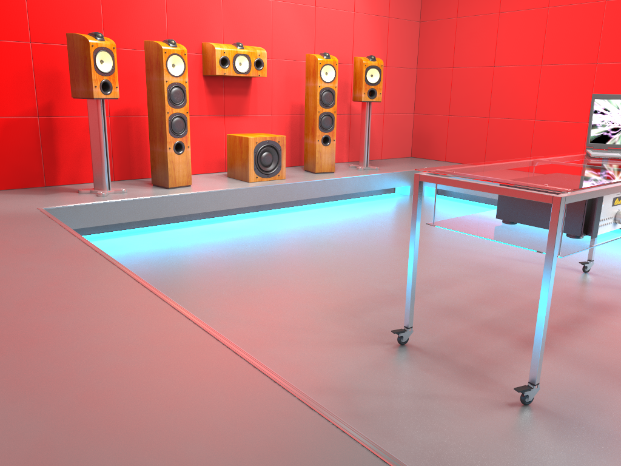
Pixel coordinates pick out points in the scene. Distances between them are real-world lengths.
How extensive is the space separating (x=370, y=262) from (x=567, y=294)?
1049mm

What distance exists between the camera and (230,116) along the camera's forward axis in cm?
476

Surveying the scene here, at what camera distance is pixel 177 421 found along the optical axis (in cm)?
117

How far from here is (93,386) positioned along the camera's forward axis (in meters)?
1.30

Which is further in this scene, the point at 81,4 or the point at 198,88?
the point at 198,88

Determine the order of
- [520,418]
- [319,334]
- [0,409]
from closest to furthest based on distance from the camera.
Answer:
1. [0,409]
2. [520,418]
3. [319,334]

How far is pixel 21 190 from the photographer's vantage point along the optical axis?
377 cm

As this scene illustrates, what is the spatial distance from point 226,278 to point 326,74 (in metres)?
2.55

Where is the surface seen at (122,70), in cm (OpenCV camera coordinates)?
(-144, -124, 411)

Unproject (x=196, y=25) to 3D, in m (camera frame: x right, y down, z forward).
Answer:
(-0.93, -1.69, 4.40)

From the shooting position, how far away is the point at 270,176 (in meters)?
4.42

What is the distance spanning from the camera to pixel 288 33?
496 centimetres

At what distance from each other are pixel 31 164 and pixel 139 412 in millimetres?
3231

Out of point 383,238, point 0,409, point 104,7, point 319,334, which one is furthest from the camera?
point 104,7

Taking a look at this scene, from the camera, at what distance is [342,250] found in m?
3.37

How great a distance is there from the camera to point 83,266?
7.18 ft

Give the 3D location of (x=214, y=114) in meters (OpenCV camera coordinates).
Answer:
(-0.83, -1.03, 4.66)

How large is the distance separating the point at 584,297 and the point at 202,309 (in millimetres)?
1861

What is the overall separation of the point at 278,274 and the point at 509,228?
51.7 inches

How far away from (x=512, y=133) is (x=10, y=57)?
172 inches

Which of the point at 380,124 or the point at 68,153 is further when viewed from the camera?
the point at 380,124

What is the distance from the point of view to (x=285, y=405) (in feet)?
4.06
